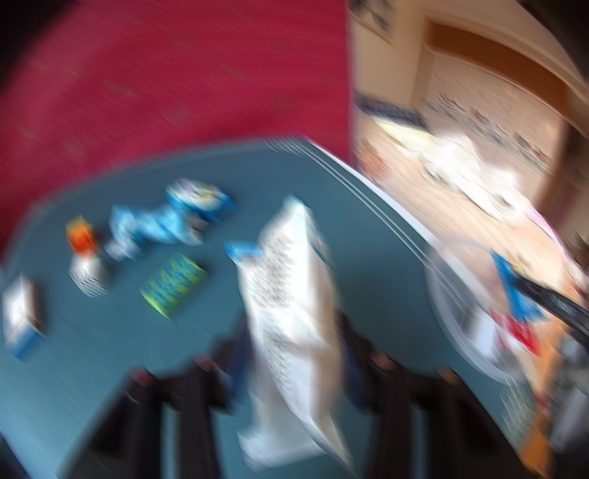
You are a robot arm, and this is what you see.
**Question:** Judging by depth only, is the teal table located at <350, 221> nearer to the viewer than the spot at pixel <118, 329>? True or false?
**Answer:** False.

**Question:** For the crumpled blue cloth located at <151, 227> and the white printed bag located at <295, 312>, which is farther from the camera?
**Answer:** crumpled blue cloth

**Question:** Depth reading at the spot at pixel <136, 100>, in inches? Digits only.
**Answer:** 14.2

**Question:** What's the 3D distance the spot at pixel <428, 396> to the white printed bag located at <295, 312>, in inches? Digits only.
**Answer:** 2.5

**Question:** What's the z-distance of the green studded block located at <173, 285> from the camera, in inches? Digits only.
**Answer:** 7.6

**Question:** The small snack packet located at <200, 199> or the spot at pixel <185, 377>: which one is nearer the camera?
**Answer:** spot at pixel <185, 377>

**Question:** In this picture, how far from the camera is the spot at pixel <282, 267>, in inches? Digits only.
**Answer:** 4.0

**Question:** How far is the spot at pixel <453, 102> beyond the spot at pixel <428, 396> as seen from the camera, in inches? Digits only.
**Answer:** 79.0

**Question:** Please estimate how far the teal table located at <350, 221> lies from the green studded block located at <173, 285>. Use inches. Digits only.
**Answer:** 9.6

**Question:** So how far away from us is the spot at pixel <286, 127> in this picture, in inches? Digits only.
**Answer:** 24.5

